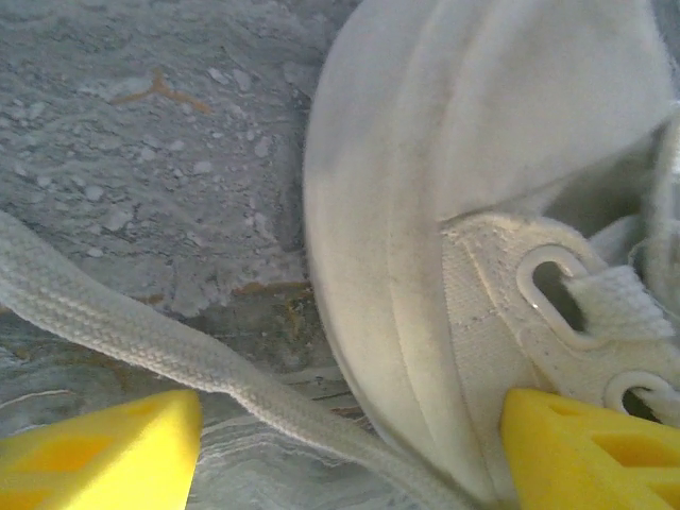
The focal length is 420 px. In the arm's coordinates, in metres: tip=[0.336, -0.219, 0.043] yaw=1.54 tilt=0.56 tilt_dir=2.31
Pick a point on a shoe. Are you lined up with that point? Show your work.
Shoe: pixel (482, 137)
Where the gripper would land: (310, 372)
Gap right in the picture ≈ 0.018 m
Gap up in the picture ≈ 0.058 m
Picture right, in the arm's axes = (cos(yaw), sin(yaw)) = (cos(1.54), sin(1.54)) = (0.031, 1.000)
Picture up, in the arm's axes = (-sin(yaw), cos(yaw)) = (-1.000, 0.031)
Move = gap right × picture right + gap up × picture up = 0.018 × (0.031, 1.000) + 0.058 × (-1.000, 0.031) = (-0.057, 0.020) m
Target = tip + move = (0.336, -0.219) + (-0.057, 0.020) = (0.279, -0.199) m
Distance to move = √((-0.057)² + 0.020²) = 0.060 m
Lined up (within 0.02 m)? 0.060 ≥ 0.02, so no
